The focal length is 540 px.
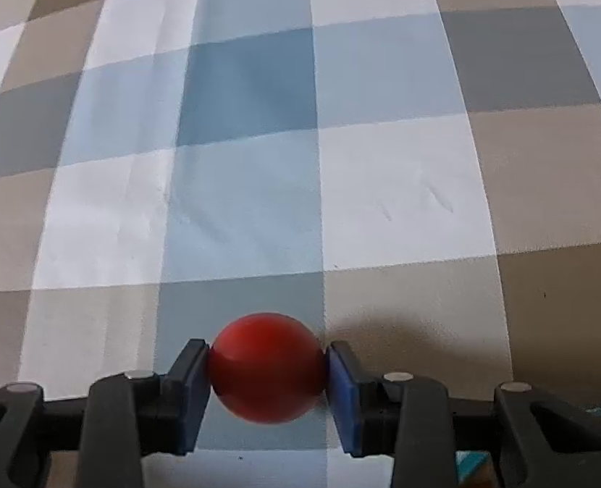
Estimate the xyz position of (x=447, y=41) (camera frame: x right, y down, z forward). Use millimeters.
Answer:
(70, -94, 235)

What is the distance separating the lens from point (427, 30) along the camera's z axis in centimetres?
24.0

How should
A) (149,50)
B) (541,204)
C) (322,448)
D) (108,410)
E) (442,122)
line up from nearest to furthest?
1. (108,410)
2. (322,448)
3. (541,204)
4. (442,122)
5. (149,50)

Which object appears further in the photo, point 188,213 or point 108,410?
point 188,213

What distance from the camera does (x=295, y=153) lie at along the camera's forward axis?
0.223 meters

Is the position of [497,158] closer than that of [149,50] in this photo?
Yes

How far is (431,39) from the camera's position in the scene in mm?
237

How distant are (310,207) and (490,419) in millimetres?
135

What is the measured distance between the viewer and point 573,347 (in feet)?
0.560

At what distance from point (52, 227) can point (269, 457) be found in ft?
0.469

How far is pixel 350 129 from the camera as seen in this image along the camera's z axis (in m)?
0.224

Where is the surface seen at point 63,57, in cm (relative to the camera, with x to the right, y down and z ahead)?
(-13.9, -10.9, 28.3)

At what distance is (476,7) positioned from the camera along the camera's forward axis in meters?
0.242

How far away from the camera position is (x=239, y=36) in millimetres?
260

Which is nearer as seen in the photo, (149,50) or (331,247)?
(331,247)

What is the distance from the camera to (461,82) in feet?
0.735

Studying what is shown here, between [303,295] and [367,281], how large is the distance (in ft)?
0.079

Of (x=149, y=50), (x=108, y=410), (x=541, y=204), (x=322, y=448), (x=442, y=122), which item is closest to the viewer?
(x=108, y=410)

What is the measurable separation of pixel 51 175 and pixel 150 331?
0.337 ft

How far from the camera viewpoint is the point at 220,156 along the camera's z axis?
23.0cm

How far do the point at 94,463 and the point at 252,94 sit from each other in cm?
20.3

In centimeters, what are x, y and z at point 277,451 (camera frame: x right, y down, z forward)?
(-0.7, 7.1, 17.5)

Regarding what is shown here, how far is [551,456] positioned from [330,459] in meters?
0.116
